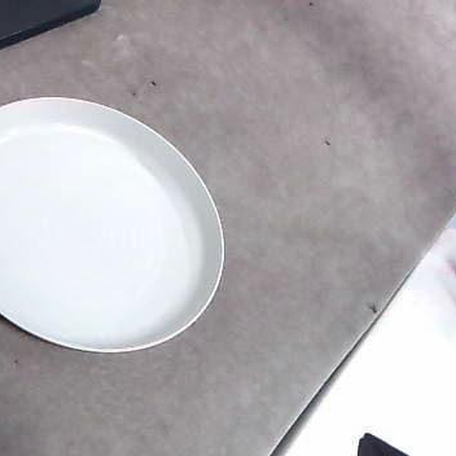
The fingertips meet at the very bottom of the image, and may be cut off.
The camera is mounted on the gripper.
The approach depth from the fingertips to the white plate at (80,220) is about 28 cm.
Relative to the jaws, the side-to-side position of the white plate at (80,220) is 5 cm left.
